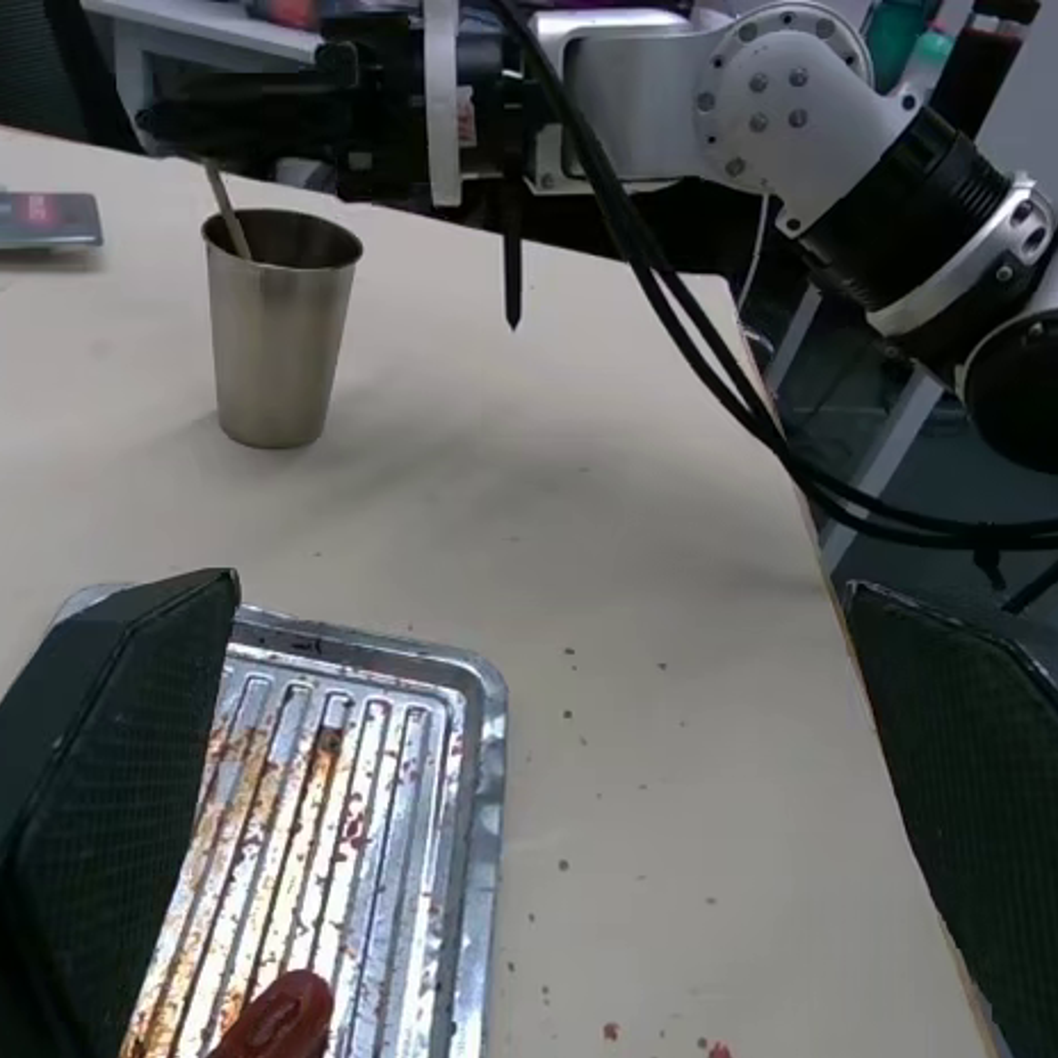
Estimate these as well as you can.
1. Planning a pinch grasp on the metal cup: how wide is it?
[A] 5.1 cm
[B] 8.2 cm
[A] 5.1 cm
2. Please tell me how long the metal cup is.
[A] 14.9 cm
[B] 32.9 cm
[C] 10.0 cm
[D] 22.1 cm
[C] 10.0 cm
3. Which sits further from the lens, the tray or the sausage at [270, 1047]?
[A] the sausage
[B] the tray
[B] the tray
